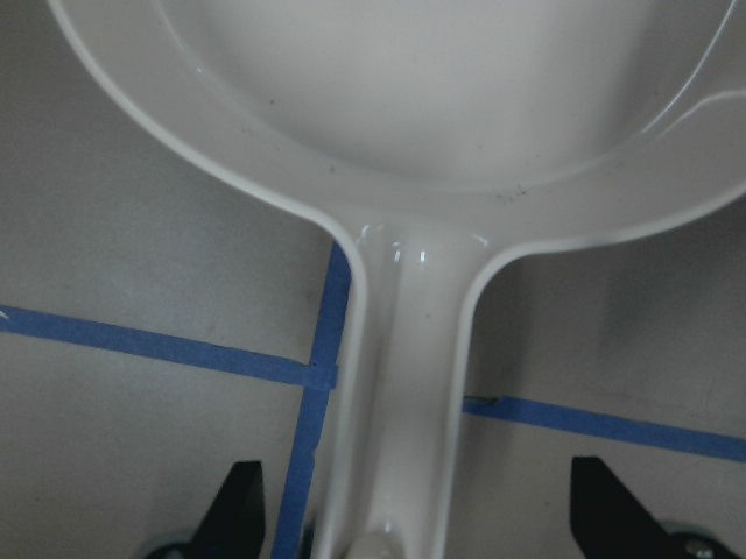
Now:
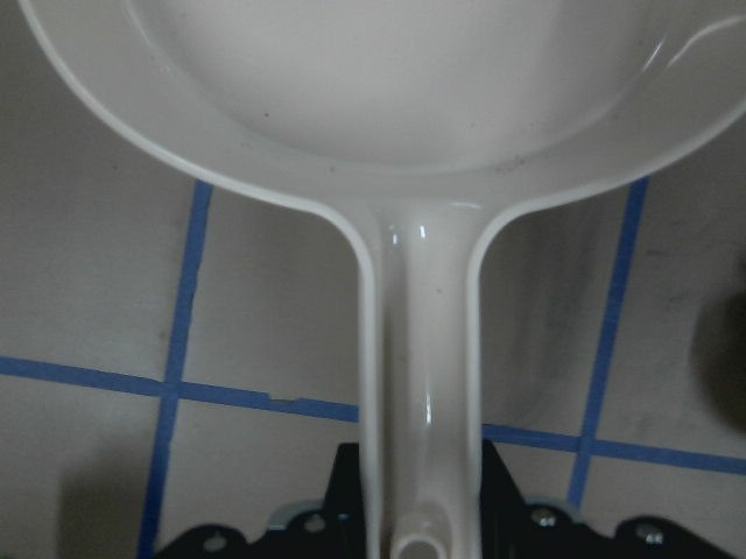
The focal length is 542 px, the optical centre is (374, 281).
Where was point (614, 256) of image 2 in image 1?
out of view
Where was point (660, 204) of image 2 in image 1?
out of view
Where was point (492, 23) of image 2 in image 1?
out of view
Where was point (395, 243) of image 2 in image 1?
moved
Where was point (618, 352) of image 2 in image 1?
out of view
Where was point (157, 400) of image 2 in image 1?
[297, 389]
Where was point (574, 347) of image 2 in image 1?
out of view
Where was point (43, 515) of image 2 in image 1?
[132, 537]
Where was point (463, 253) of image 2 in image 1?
moved
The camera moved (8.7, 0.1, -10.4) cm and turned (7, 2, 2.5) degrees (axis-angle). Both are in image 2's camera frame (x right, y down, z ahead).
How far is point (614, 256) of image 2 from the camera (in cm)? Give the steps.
In image 1: out of view, so can't triangulate
Estimated depth ≈ 31.6 cm
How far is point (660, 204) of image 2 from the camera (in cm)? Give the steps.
In image 1: out of view, so can't triangulate
Estimated depth ≈ 31.5 cm
